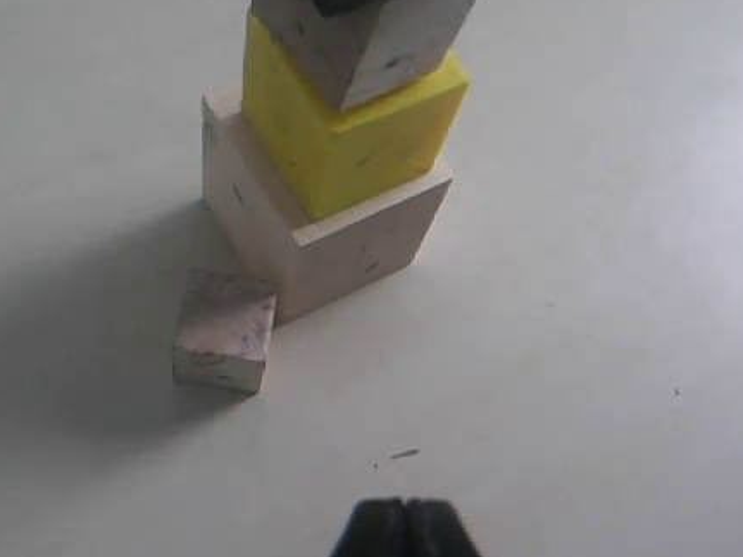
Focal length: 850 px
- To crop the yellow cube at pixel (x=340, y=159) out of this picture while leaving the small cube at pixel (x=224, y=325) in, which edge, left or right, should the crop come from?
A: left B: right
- B
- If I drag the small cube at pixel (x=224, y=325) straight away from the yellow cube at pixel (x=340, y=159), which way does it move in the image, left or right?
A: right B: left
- B
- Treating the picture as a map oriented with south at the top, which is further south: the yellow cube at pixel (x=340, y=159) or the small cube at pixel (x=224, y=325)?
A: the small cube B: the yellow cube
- B
